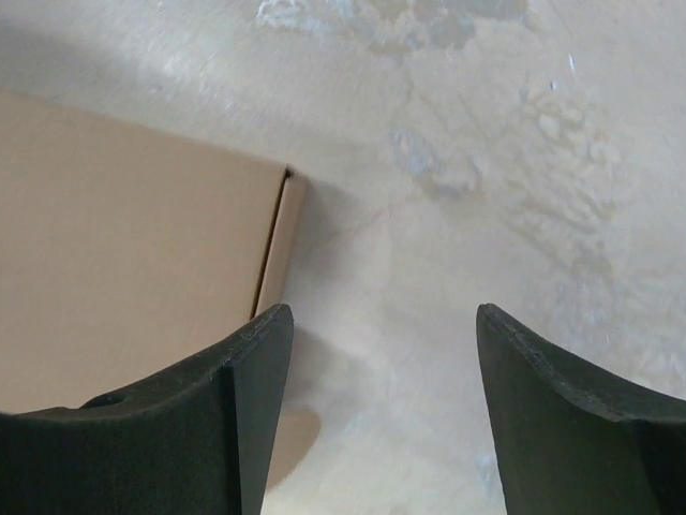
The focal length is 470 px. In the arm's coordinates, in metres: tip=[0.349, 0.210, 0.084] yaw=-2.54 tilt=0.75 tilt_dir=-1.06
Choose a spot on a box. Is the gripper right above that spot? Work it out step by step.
Box: pixel (109, 227)
Where the gripper would land: (372, 274)
Offset right in the image: about -0.093 m
Offset up in the image: about 0.026 m
Image right, in the arm's axes = (cos(yaw), sin(yaw)) = (cos(-2.54), sin(-2.54)) = (-0.824, -0.566)
Image up, in the arm's axes = (-sin(yaw), cos(yaw)) = (0.566, -0.824)
Move = offset right * image right + offset up * image up = -0.093 * (-0.824, -0.566) + 0.026 * (0.566, -0.824) = (0.091, 0.031) m
New position = tip + move = (0.349, 0.210) + (0.091, 0.031) = (0.440, 0.241) m
Length of the move = sqrt(0.091^2 + 0.031^2) = 0.096 m
Lined up (within 0.02 m)? 0.096 >= 0.02, so no
